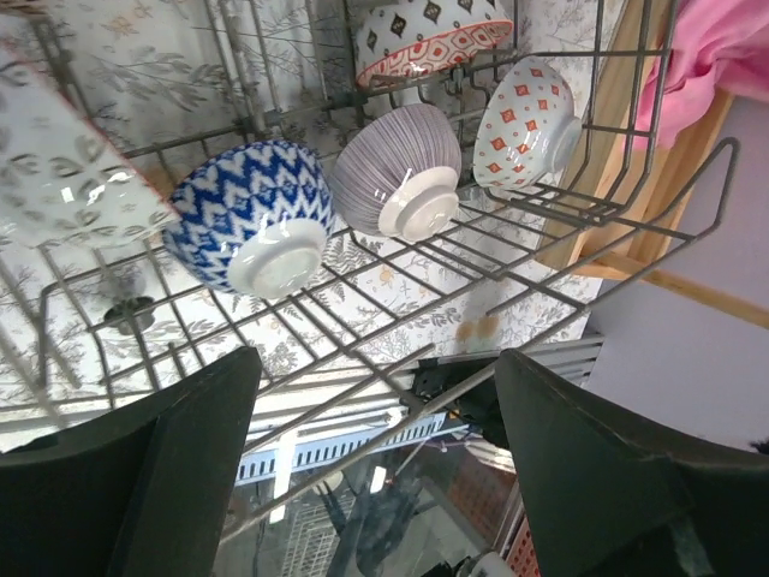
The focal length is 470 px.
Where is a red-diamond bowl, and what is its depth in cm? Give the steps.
Location: (525, 120)
Edges: (506, 189), (553, 70)
Size in pixels = sqrt((553 - 506)^2 + (189 - 70)^2) = 128 px
True size ≈ 10.2 cm
Depth = focal length * true size / size in pixels = 470 * 10.2 / 128 = 37.5 cm
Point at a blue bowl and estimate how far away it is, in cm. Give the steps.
Location: (246, 222)
Edges: (174, 192), (327, 238)
Size in pixels = sqrt((327 - 174)^2 + (238 - 192)^2) = 160 px
True size ≈ 9.4 cm
Depth = focal length * true size / size in pixels = 470 * 9.4 / 160 = 27.6 cm
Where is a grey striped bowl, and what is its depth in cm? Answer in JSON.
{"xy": [403, 168], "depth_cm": 31.8}
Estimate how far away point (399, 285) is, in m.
0.508
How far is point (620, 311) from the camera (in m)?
0.791
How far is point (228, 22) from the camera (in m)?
0.329
